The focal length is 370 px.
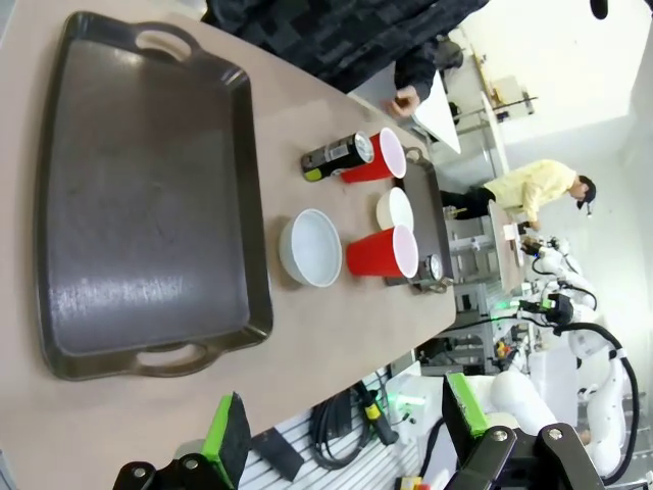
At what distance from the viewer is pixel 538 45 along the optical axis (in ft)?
10.911

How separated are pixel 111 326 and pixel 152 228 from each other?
120 millimetres

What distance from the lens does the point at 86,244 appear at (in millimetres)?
316

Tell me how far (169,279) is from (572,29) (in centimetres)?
484.6

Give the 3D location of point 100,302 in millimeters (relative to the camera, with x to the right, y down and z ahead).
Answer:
(-216, 49, 322)

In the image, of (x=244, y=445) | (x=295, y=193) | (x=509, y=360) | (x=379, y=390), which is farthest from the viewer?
(x=509, y=360)

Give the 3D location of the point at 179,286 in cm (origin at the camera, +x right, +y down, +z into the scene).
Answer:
(-16.1, 3.8, 40.6)

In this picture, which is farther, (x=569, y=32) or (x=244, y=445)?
(x=569, y=32)

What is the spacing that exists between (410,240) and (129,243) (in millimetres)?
501

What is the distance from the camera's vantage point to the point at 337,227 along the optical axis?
704 millimetres

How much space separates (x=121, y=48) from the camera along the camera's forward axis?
358 mm

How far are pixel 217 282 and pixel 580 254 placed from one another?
4.743m

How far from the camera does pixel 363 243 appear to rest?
26.96 inches

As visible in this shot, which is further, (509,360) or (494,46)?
(494,46)

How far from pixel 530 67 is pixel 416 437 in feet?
14.078

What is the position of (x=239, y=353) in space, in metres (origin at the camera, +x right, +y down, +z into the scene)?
(-0.105, 0.134, 0.473)

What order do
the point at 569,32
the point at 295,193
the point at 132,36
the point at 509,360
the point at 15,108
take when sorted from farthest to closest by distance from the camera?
the point at 569,32, the point at 509,360, the point at 295,193, the point at 132,36, the point at 15,108

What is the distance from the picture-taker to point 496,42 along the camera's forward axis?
359.2 cm

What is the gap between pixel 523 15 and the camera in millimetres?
3275

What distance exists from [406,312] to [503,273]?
5.621 ft

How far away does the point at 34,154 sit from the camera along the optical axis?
0.270 meters

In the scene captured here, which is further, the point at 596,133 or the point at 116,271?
the point at 596,133

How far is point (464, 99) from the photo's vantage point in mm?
4016
